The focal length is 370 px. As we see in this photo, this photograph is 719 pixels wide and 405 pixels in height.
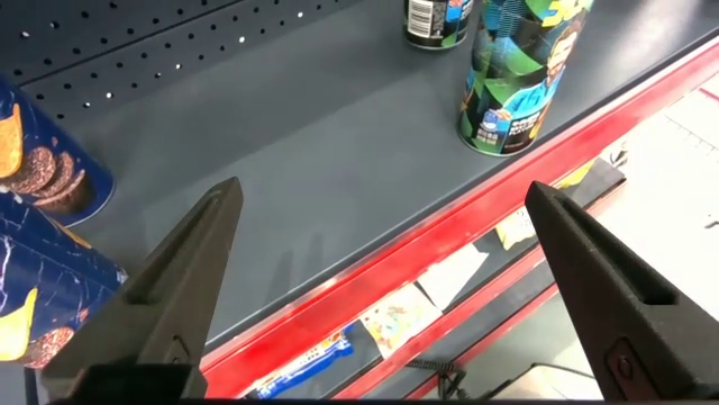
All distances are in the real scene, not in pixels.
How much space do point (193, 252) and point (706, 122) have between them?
2.958 ft

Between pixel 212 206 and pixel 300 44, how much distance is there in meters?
0.354

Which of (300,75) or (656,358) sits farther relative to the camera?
(300,75)

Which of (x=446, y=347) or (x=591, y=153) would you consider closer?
(x=591, y=153)

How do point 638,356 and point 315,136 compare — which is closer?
point 638,356

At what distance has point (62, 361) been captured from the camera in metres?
0.065

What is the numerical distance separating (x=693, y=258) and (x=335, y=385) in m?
1.319

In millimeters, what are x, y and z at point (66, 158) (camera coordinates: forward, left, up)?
(272, 214, 39)

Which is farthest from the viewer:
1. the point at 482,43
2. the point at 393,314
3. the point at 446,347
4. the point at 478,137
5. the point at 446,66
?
the point at 446,347

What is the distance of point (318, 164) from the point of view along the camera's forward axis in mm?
312

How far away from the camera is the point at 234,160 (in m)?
0.322

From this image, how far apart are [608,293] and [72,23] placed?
42.2 centimetres

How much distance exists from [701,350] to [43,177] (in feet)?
1.144

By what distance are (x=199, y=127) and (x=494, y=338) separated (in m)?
0.938

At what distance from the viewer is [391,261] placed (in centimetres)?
26.7

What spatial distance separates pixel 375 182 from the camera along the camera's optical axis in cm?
29.6

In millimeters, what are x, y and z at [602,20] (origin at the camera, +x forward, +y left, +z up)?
(387, -262, 202)

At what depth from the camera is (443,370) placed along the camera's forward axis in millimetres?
963

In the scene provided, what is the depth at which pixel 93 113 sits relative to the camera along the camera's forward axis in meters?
0.372

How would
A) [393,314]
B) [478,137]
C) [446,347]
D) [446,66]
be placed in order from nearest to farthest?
[478,137]
[446,66]
[393,314]
[446,347]

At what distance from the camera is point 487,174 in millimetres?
291

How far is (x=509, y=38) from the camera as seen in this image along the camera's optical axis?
0.745 ft

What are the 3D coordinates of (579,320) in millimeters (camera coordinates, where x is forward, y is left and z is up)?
(98, -60, -29)
